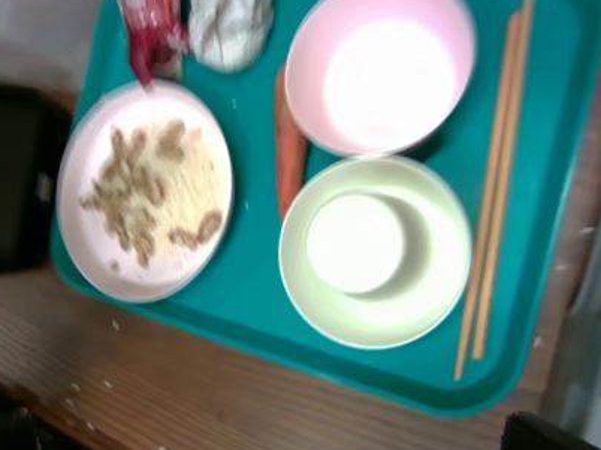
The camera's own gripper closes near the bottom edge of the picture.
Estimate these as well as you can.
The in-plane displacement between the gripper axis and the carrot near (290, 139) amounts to fifteen millimetres right and three millimetres up.
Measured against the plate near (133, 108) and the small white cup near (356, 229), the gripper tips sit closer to the small white cup.
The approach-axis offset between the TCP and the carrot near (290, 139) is two hundred eighty-six millimetres.
